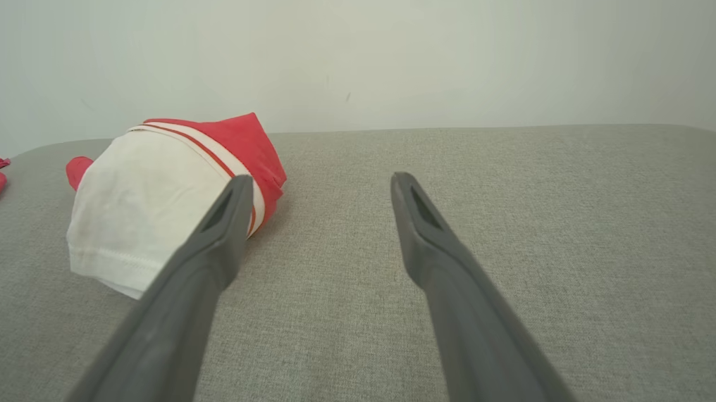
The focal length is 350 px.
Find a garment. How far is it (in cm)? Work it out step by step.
Pixel: (151, 184)
Edges: (69, 249), (267, 137)
Size in pixels = √((267 − 69)² + (249 − 137)²) = 227 px
Physical size ≈ 15.4 cm
Distance = focal length × physical size ÷ size in pixels = 350 × 15.4 ÷ 227 = 23.7 cm
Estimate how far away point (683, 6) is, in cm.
46.9
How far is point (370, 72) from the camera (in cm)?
60.6
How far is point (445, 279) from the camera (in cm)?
7.5
